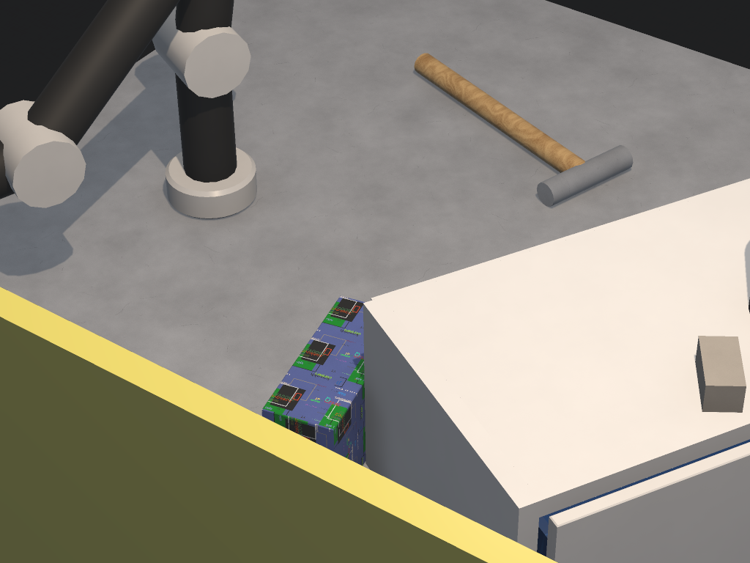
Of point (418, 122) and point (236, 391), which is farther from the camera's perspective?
point (418, 122)

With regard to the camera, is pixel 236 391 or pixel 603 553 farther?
pixel 236 391

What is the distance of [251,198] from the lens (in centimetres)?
194.4

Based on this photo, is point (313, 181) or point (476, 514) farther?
point (313, 181)

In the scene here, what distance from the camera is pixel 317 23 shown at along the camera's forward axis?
2.23 metres

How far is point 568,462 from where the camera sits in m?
1.39

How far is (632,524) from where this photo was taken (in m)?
1.41

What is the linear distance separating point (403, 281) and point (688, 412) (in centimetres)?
47.7

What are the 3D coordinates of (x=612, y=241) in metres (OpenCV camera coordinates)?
(0.202, -0.034, 1.600)

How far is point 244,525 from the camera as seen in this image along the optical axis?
105.7cm

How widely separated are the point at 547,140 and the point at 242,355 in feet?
1.44

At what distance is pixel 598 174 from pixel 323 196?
28.6 cm

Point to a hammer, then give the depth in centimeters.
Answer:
(529, 136), 200.3 centimeters

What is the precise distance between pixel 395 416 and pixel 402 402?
0.03m

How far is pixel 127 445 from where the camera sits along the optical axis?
1.09m

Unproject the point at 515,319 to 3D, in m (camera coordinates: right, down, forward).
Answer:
(0.113, 0.030, 1.521)

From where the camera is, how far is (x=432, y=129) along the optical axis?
2.06 metres

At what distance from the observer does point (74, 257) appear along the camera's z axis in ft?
6.18
